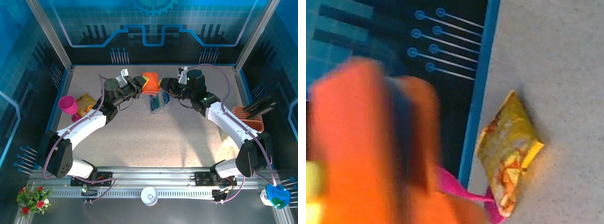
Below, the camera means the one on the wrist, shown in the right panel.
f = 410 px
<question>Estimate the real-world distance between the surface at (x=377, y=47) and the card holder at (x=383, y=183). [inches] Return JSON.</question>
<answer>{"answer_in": 26.5}</answer>
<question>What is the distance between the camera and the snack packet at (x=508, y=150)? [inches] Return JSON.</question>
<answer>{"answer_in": 22.6}</answer>
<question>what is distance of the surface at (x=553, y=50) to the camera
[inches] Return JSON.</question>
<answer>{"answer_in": 22.7}</answer>
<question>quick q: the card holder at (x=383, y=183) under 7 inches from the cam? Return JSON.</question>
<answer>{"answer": true}</answer>
